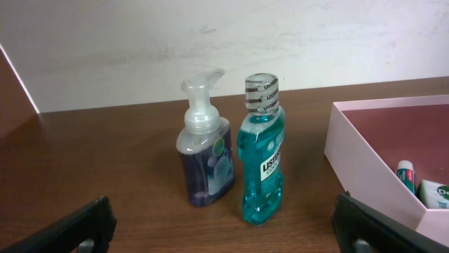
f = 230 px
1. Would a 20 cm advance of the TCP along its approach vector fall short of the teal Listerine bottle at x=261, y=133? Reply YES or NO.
NO
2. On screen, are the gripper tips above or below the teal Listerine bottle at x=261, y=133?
below
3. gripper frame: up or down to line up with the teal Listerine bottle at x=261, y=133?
down
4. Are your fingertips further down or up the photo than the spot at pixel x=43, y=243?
up
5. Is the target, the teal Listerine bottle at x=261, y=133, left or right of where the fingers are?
right
